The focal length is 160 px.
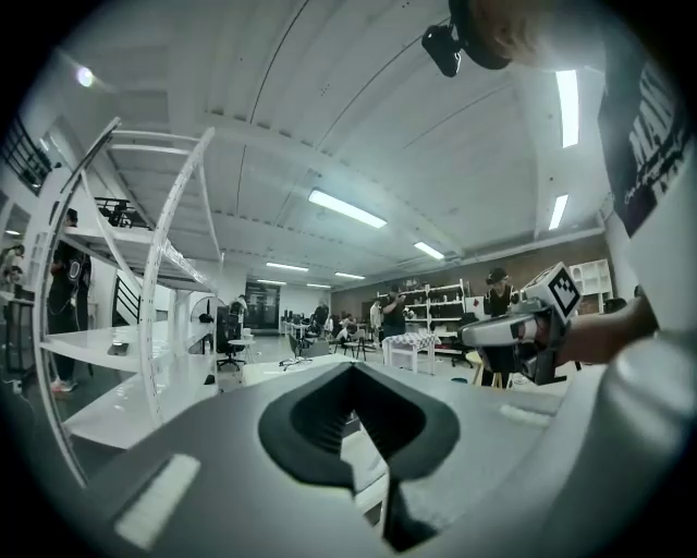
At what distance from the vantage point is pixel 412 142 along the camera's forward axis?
52.97 inches

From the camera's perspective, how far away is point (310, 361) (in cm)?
60.4

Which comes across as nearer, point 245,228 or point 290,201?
point 290,201

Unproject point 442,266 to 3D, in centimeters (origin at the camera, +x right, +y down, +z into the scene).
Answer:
(274.7, -43.2, 447.3)

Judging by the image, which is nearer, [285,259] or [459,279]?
[459,279]

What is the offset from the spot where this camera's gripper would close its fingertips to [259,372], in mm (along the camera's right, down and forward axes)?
(-299, 241, 339)

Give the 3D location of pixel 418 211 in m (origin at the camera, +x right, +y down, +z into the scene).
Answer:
(1.194, -1.204, 2.605)

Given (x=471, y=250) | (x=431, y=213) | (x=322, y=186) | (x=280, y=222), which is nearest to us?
(x=322, y=186)

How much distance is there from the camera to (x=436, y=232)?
3.104m

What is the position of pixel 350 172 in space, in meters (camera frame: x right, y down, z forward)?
(0.000, -1.314, 1.773)

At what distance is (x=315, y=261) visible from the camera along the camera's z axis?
17.074 feet

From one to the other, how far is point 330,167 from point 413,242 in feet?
9.113

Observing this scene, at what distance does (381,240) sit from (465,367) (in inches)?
132.24

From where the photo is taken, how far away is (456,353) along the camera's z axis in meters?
3.422

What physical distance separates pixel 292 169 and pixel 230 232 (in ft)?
8.352

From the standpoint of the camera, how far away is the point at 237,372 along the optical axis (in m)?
2.518

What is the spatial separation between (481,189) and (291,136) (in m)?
2.577

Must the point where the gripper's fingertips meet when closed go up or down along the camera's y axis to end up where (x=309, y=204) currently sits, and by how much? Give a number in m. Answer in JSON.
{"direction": "up", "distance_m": 1.299}

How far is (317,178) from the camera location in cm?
192.0

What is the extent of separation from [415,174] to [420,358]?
160.38 inches

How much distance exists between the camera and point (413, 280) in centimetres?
498.5

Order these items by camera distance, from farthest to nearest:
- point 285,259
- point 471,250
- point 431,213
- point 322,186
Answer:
point 285,259 > point 471,250 > point 431,213 > point 322,186

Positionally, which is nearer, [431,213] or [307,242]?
[431,213]

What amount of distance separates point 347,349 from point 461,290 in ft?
11.482

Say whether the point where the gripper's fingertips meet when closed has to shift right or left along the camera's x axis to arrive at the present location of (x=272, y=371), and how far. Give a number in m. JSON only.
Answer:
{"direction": "left", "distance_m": 0.261}

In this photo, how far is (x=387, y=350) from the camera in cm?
281.8

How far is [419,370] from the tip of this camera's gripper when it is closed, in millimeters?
3713
